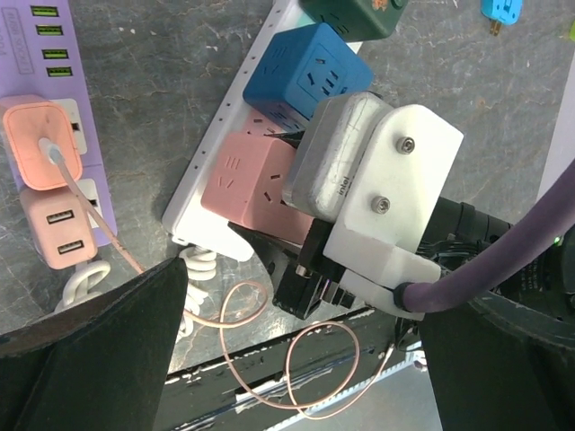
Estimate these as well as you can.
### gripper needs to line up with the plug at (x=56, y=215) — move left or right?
left

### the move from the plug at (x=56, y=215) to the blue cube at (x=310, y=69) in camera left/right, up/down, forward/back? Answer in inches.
right 5.3, up 3.7 and forward 2.0

